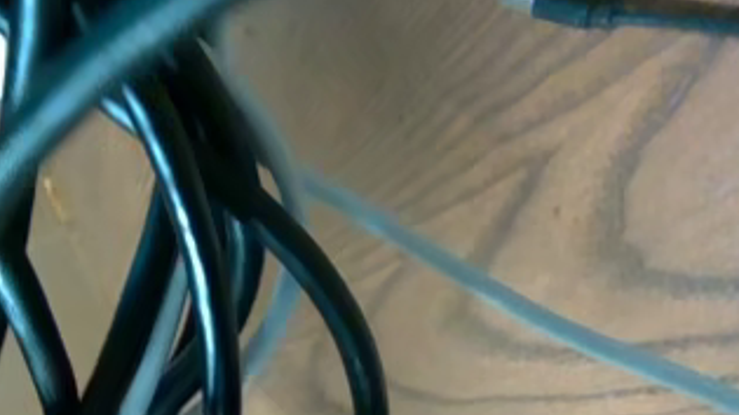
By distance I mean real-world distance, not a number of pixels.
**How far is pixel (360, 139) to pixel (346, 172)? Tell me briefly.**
The Euclidean distance from pixel (360, 139) to pixel (346, 172) measures 2.6 centimetres.

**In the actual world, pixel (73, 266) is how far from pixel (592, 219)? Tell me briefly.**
Pixel (73, 266) and pixel (592, 219) are 85.3 centimetres apart.

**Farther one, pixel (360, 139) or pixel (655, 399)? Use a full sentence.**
Between pixel (360, 139) and pixel (655, 399), the greater distance from the camera belongs to pixel (360, 139).

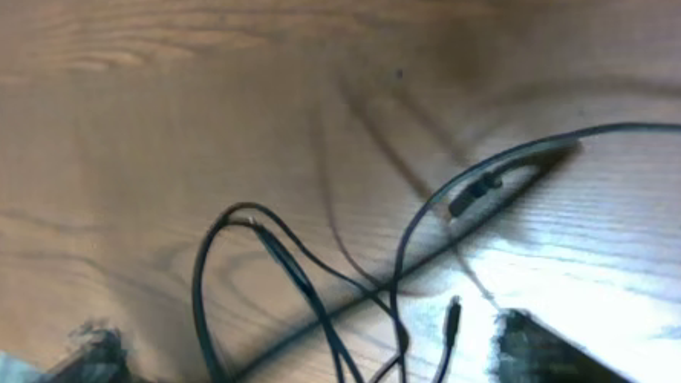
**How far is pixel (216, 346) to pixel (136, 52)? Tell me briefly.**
The Euclidean distance from pixel (216, 346) to pixel (136, 52) measures 32.0 centimetres.

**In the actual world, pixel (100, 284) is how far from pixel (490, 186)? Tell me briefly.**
Pixel (100, 284) and pixel (490, 186) are 50.9 centimetres apart.

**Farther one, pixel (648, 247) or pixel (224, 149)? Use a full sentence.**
Between pixel (648, 247) and pixel (224, 149), the greater distance from the camera belongs to pixel (224, 149).

